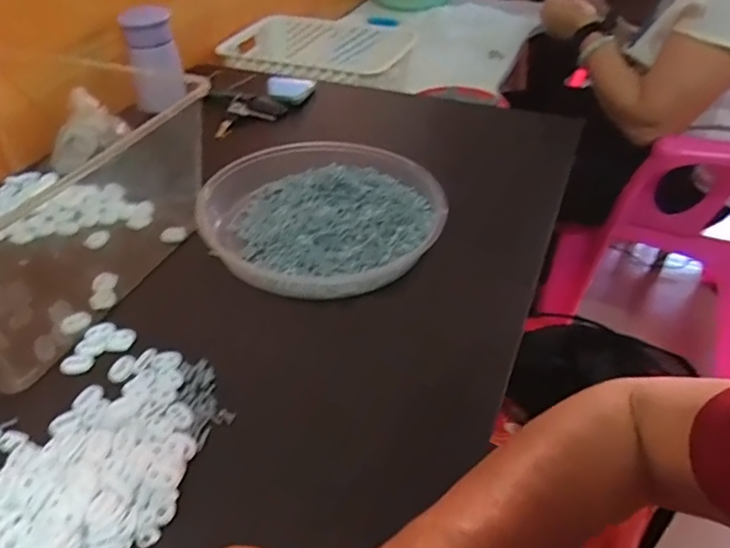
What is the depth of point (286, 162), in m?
0.55
